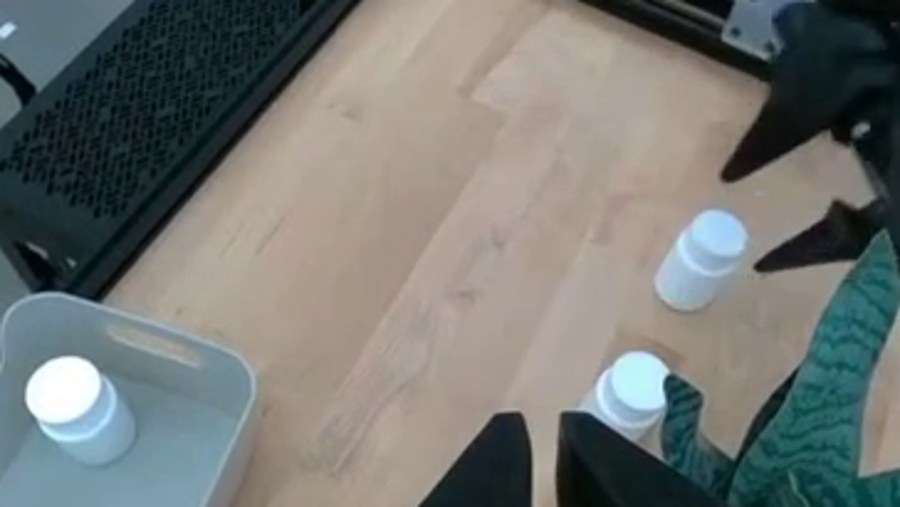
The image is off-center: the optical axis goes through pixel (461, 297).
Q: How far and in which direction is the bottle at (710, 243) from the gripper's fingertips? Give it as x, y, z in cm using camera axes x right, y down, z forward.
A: 14.6, -5.3, 39.1
